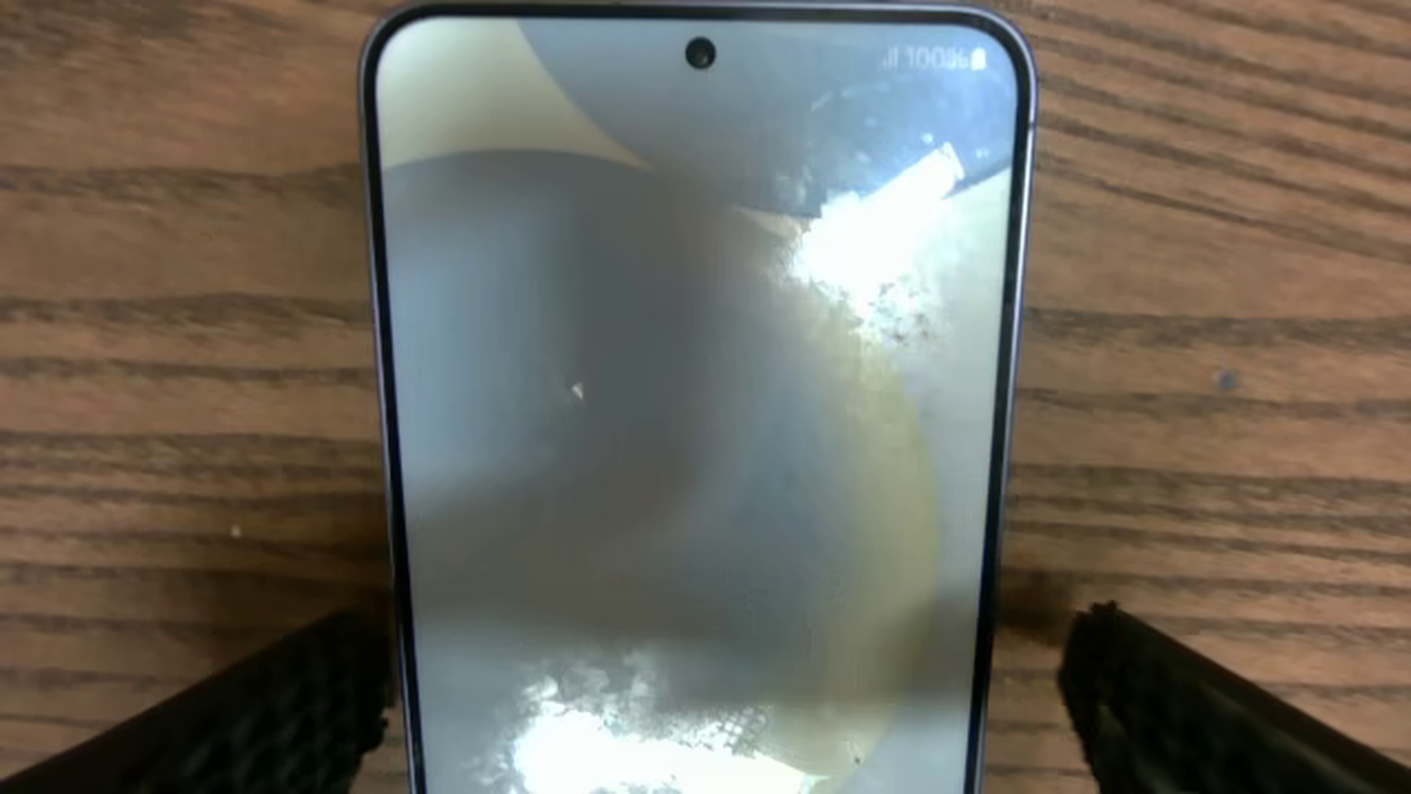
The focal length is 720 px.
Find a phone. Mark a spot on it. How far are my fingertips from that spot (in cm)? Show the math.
Where the fingertips would meet: pixel (700, 651), depth ≈ 9.5 cm
Phone: pixel (697, 190), depth ≈ 8.2 cm
Forward = object depth - fingertip depth = 8.2 - 9.5 = -1.3 cm
Right of the fingertips ≈ 0.0 cm
Down from the fingertips ≈ -5.7 cm
Distance = sqrt(forward^2 + right^2 + down^2) = sqrt((-1.3)^2 + 0.0^2 + (-5.7)^2) = 5.8 cm
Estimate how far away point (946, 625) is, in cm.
9.4
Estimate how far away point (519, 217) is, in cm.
8.2
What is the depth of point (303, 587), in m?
0.096
